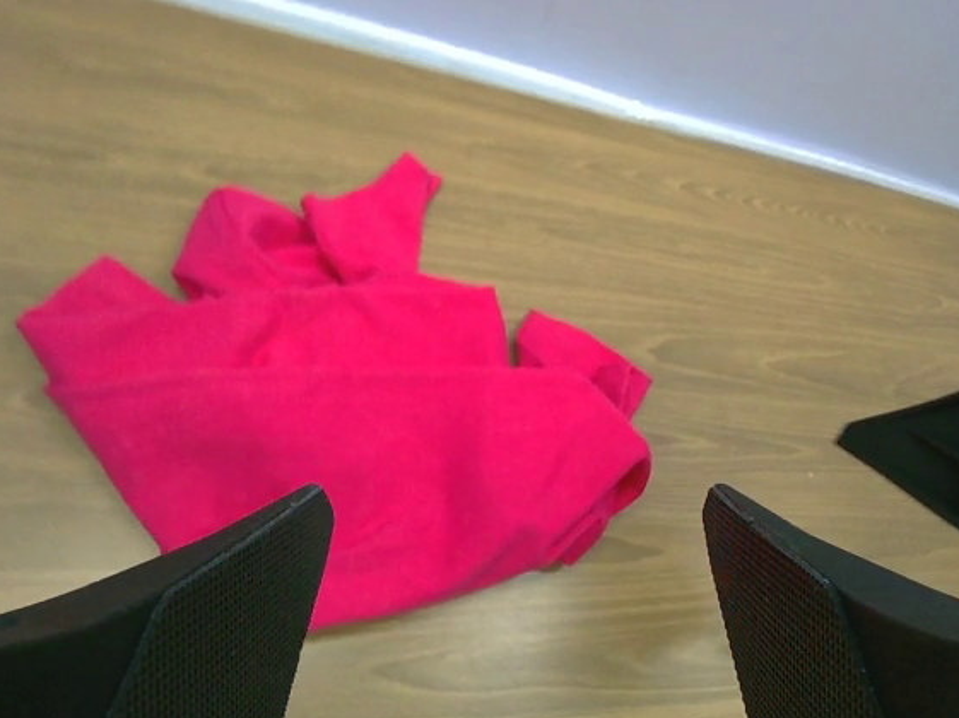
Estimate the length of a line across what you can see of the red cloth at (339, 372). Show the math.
Real size ≈ 28.3 cm
Opposite edges: (212, 193), (489, 583)
Size in pixels = √((489 − 212)² + (583 − 193)²) = 478 px
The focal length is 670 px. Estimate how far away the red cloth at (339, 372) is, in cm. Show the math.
Depth = focal length × real size / size in pixels = 670 × 28.3 / 478 = 39.7 cm
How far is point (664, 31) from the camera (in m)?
0.553
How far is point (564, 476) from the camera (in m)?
0.378
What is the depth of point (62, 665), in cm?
6.8
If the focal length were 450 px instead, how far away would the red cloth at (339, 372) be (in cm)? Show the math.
Depth = focal length × real size / size in pixels = 450 × 28.3 / 478 = 26.6 cm
